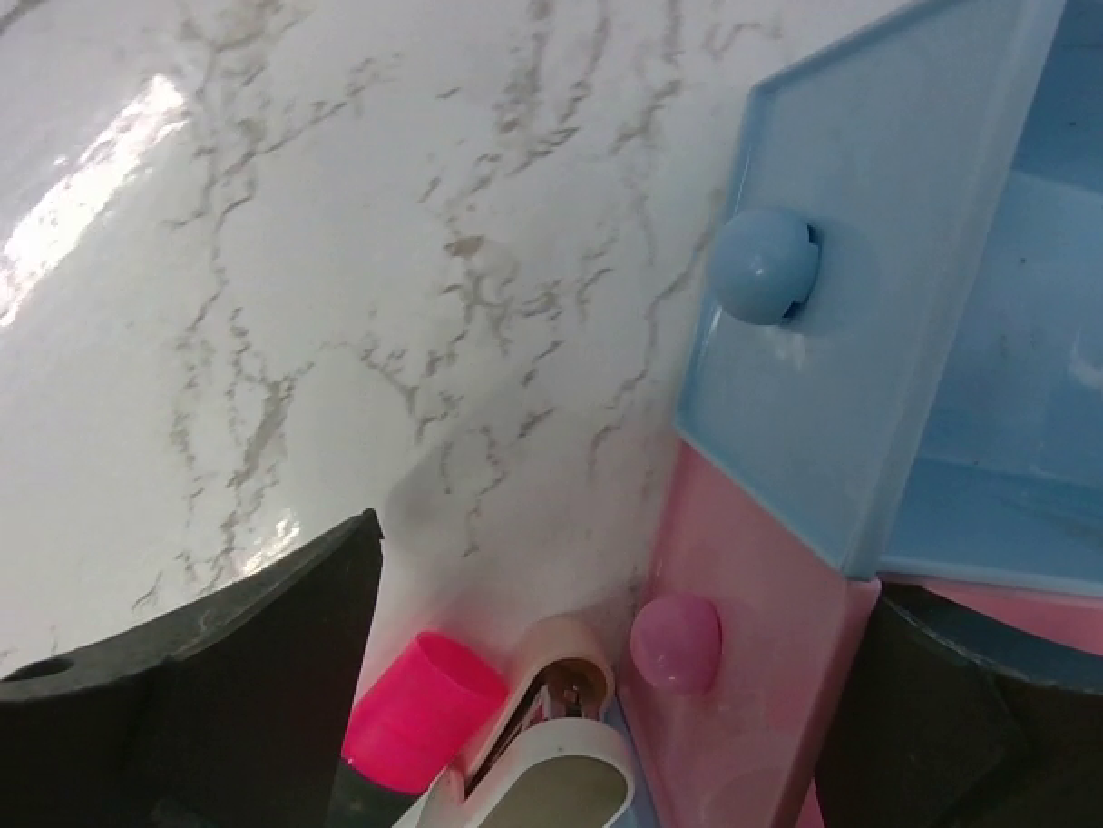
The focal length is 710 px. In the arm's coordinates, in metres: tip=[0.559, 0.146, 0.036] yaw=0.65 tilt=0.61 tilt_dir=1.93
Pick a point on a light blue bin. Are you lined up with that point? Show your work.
Light blue bin: pixel (889, 364)
Where the gripper would land if lowered vertically: (554, 506)
Error right in the picture ≈ 0.032 m
Error up in the picture ≈ 0.044 m
Picture right, in the arm's axes = (cos(yaw), sin(yaw)) = (cos(0.65), sin(0.65)) = (0.796, 0.605)
Picture up, in the arm's axes = (-sin(yaw), cos(yaw)) = (-0.605, 0.796)
Move = error right × picture right + error up × picture up = 0.032 × (0.796, 0.605) + 0.044 × (-0.605, 0.796) = (-0.001, 0.054) m
Goal = tip + move = (0.559, 0.146) + (-0.001, 0.054) = (0.558, 0.200) m
Distance to move = √((-0.001)² + 0.054²) = 0.054 m
Lined up (within 0.02 m)? 0.054 ≥ 0.02, so no
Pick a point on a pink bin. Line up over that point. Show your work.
Pink bin: pixel (771, 729)
Where the gripper would land if lowered vertically: (554, 506)
Error right in the picture ≈ 0.024 m
Error up in the picture ≈ -0.017 m
Picture right, in the arm's axes = (cos(yaw), sin(yaw)) = (cos(0.65), sin(0.65)) = (0.796, 0.605)
Picture up, in the arm's axes = (-sin(yaw), cos(yaw)) = (-0.605, 0.796)
Move = error right × picture right + error up × picture up = 0.024 × (0.796, 0.605) + (-0.017) × (-0.605, 0.796) = (0.029, 0.001) m
Goal = tip + move = (0.559, 0.146) + (0.029, 0.001) = (0.588, 0.147) m
Distance to move = √(0.029² + 0.001²) = 0.029 m
Lined up already (within 0.02 m)? 0.029 ≥ 0.02, so no
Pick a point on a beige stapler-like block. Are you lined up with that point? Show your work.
Beige stapler-like block: pixel (546, 772)
Where the gripper would land if lowered vertically: (554, 506)
Error right in the picture ≈ -0.008 m
Error up in the picture ≈ -0.045 m
Picture right, in the arm's axes = (cos(yaw), sin(yaw)) = (cos(0.65), sin(0.65)) = (0.796, 0.605)
Picture up, in the arm's axes = (-sin(yaw), cos(yaw)) = (-0.605, 0.796)
Move = error right × picture right + error up × picture up = -0.008 × (0.796, 0.605) + (-0.045) × (-0.605, 0.796) = (0.021, -0.041) m
Goal = tip + move = (0.559, 0.146) + (0.021, -0.041) = (0.580, 0.105) m
Distance to move = √(0.021² + (-0.041)²) = 0.046 m
Lined up (within 0.02 m)? 0.046 ≥ 0.02, so no
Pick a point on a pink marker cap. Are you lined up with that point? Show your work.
Pink marker cap: pixel (421, 714)
Where the gripper would land if lowered vertically: (554, 506)
Error right in the picture ≈ -0.034 m
Error up in the picture ≈ -0.041 m
Picture right, in the arm's axes = (cos(yaw), sin(yaw)) = (cos(0.65), sin(0.65)) = (0.796, 0.605)
Picture up, in the arm's axes = (-sin(yaw), cos(yaw)) = (-0.605, 0.796)
Move = error right × picture right + error up × picture up = -0.034 × (0.796, 0.605) + (-0.041) × (-0.605, 0.796) = (-0.002, -0.053) m
Goal = tip + move = (0.559, 0.146) + (-0.002, -0.053) = (0.557, 0.093) m
Distance to move = √((-0.002)² + (-0.053)²) = 0.053 m
Lined up (within 0.02 m)? 0.053 ≥ 0.02, so no
